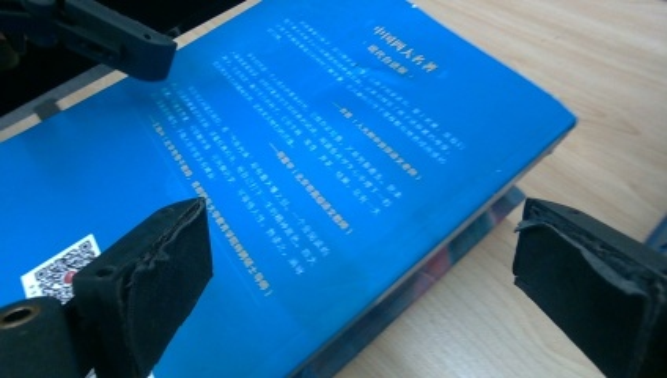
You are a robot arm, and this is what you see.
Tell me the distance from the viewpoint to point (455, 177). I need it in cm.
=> 14
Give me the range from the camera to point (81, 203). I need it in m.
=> 0.15
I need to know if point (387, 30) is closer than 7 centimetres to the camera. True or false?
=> false
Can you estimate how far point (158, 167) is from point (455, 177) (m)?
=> 0.13
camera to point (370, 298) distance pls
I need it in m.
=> 0.12
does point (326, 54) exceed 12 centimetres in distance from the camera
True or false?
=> true
